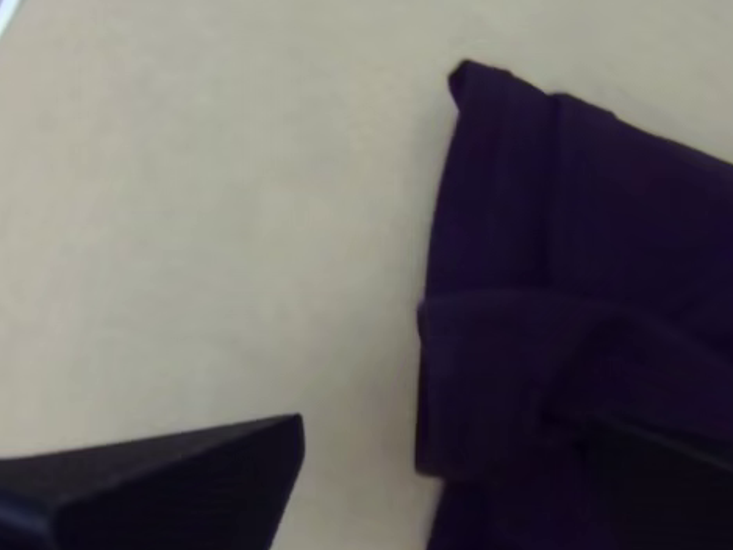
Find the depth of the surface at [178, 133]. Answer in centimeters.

19.0cm

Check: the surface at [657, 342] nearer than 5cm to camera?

no

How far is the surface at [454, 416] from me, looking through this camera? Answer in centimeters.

13.8cm

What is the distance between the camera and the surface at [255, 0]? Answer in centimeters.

20.1cm

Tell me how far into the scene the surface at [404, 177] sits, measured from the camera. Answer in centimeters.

18.3cm

